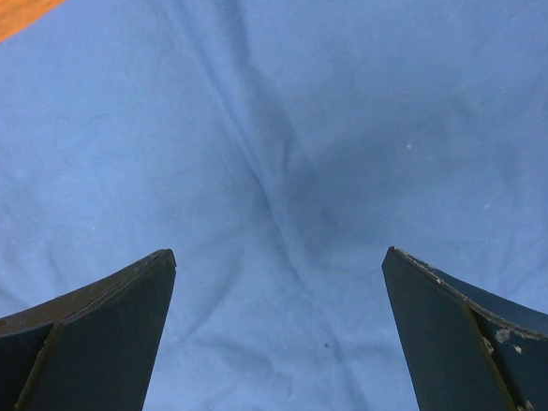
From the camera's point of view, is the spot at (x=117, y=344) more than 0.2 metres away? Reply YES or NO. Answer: NO.
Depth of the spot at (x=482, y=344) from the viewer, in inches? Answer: 3.0 inches.
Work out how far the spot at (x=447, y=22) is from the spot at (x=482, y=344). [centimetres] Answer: 14.6 centimetres.
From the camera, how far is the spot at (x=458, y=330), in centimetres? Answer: 8.7 centimetres.
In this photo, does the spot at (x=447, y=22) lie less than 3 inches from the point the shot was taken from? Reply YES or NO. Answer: NO.
